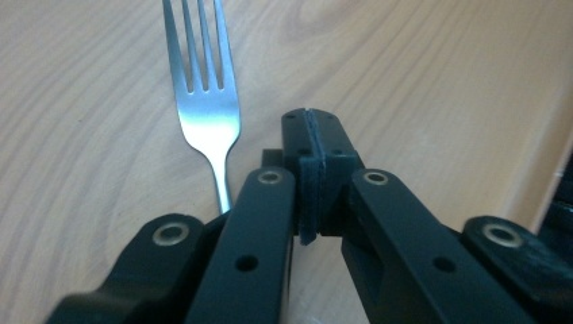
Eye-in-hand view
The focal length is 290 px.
The distance of pixel (35,240) from the fork at (203,101) is about 7.5 cm.
Along the camera's viewing axis, the fork at (203,101) is 11.6 cm out.
The Euclidean distance from pixel (270,88) to pixel (108,226) measures 8.1 cm.
